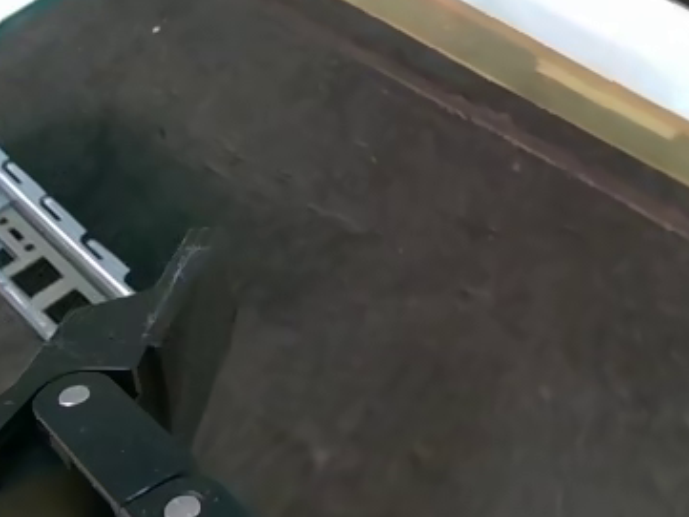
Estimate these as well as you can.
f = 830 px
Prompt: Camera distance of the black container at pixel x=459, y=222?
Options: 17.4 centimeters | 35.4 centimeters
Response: 35.4 centimeters

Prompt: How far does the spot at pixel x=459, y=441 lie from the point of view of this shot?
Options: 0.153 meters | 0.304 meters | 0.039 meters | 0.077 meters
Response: 0.304 meters

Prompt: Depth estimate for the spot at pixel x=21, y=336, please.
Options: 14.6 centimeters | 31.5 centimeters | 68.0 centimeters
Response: 31.5 centimeters

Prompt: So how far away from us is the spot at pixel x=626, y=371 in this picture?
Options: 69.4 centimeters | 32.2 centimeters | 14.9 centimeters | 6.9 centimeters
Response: 32.2 centimeters

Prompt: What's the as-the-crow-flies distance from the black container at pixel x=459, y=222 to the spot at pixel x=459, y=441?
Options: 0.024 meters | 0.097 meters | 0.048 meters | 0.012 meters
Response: 0.097 meters

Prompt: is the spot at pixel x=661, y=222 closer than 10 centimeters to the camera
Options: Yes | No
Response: No

